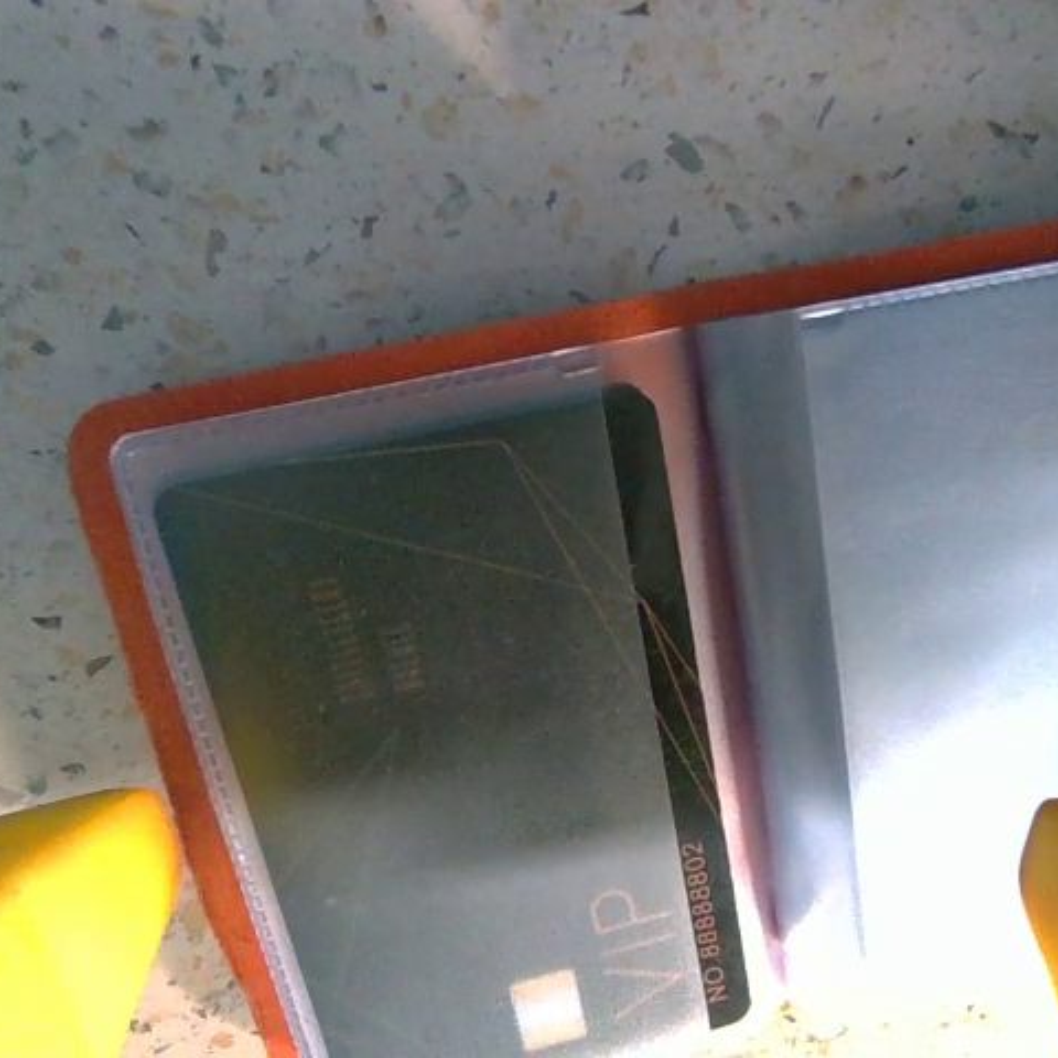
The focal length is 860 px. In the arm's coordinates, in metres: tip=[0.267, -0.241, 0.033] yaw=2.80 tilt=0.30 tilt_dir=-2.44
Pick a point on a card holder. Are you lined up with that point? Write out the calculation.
Card holder: pixel (981, 508)
Where the gripper would land: (584, 799)
Gap right in the image ≈ 0.048 m
Gap up in the image ≈ 0.034 m
Image right, in the arm's axes = (cos(yaw), sin(yaw)) = (cos(2.80), sin(2.80)) = (-0.942, 0.335)
Image up, in the arm's axes = (-sin(yaw), cos(yaw)) = (-0.335, -0.942)
Move = gap right × image right + gap up × image up = 0.048 × (-0.942, 0.335) + 0.034 × (-0.335, -0.942) = (-0.057, -0.016) m
New position = tip + move = (0.267, -0.241) + (-0.057, -0.016) = (0.210, -0.257) m
Length of the move = √((-0.057)² + (-0.016)²) = 0.059 m
Lined up (within 0.02 m)? 0.059 ≥ 0.02, so no
